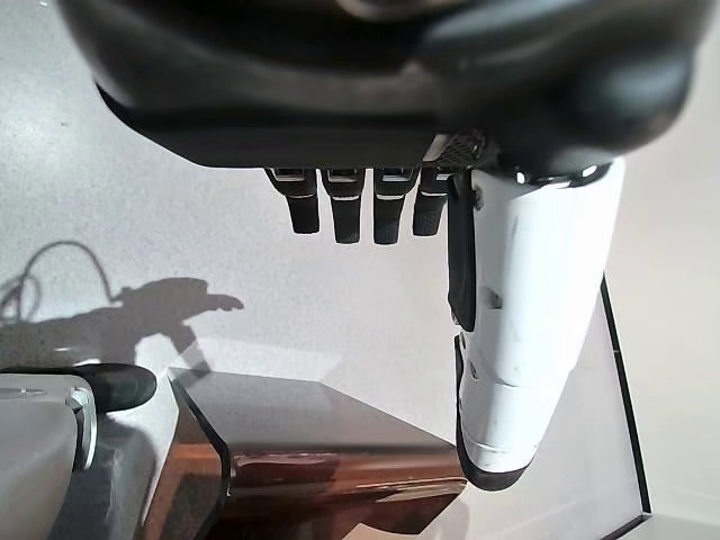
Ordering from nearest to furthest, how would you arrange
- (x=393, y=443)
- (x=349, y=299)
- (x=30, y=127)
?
(x=393, y=443)
(x=30, y=127)
(x=349, y=299)

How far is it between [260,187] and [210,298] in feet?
0.805

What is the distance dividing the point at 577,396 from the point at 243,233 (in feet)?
4.200

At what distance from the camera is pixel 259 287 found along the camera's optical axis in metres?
0.683

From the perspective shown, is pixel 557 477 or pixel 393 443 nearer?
pixel 393 443

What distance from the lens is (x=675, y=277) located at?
136.1cm

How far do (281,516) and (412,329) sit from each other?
0.640 metres

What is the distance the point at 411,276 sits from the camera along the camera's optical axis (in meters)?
0.933

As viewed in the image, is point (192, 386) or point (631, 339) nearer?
point (192, 386)

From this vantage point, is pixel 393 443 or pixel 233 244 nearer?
pixel 393 443

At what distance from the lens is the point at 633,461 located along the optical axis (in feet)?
4.756

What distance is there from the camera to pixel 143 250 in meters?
0.581

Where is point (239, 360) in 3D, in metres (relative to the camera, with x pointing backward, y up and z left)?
(-0.631, -0.166, 0.224)

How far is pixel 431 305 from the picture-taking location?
0.951 m

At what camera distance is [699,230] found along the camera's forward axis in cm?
129.8

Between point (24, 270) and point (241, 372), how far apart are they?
334 millimetres

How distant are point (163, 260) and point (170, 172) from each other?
0.158m

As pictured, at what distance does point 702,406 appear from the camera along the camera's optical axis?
1253 mm

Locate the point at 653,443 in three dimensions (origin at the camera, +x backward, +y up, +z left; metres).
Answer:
(-1.375, -0.681, -1.087)

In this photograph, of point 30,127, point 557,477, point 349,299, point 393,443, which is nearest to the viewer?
point 393,443

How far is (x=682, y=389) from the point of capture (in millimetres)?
1311

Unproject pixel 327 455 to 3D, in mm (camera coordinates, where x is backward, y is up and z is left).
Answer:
(-302, -158, 33)

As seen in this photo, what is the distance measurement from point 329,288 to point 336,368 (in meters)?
0.166
